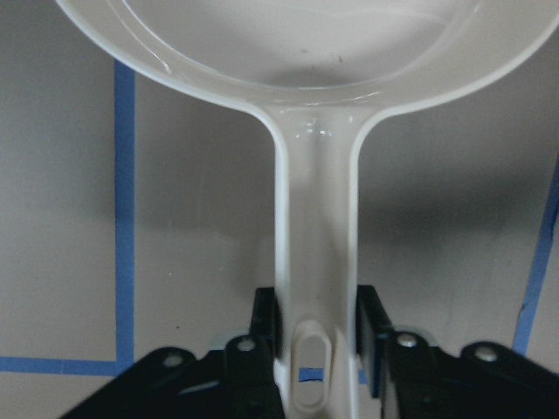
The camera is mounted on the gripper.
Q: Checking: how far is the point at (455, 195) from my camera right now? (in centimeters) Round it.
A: 23 centimeters.
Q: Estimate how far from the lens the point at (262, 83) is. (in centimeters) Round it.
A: 18 centimeters.
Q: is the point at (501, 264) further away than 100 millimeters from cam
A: Yes.
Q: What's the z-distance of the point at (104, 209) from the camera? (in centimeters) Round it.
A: 21 centimeters.
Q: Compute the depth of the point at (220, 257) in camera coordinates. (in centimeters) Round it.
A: 22 centimeters.
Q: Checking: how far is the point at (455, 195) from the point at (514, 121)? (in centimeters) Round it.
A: 5 centimeters.
